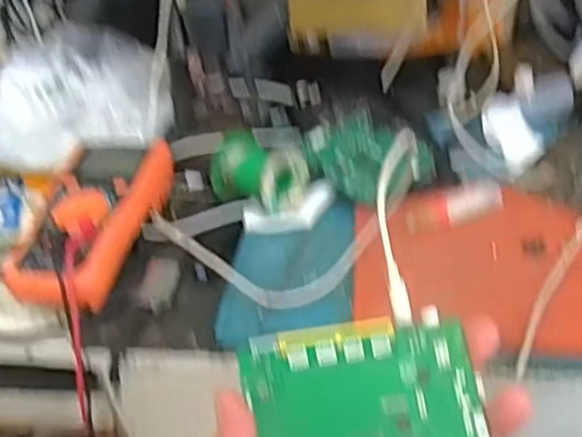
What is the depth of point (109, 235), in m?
0.572
